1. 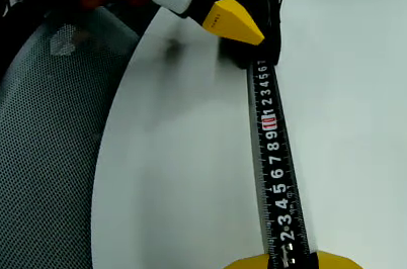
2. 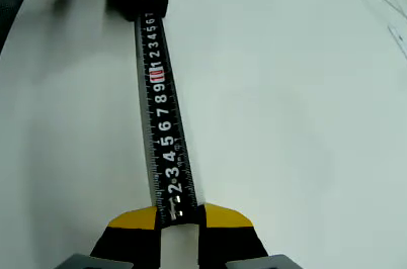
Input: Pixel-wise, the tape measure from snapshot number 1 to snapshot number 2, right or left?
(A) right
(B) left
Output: B
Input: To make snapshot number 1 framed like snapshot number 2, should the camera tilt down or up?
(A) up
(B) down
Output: B
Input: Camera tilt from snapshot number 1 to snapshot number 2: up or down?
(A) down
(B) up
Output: A
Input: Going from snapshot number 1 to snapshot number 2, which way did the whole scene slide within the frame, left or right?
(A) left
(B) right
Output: A
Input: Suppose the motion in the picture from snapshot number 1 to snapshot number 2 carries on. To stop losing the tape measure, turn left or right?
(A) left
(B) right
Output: A
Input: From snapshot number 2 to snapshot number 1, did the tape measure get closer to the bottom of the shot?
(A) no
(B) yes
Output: B
